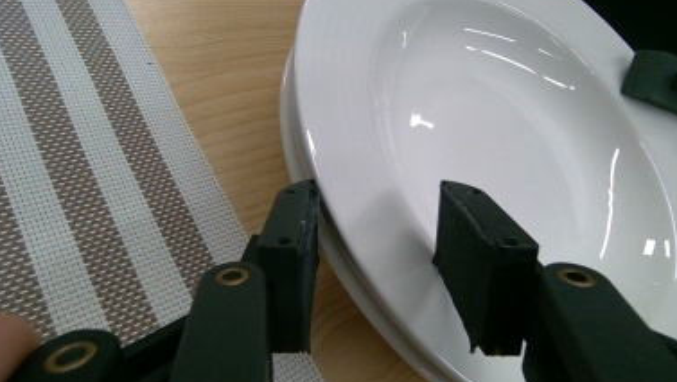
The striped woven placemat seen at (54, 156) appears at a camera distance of 12 centimetres.
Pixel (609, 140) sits 20 centimetres from the camera.
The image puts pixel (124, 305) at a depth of 11 centimetres.
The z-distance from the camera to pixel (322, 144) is 10 centimetres.
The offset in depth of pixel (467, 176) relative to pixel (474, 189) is 8 centimetres.
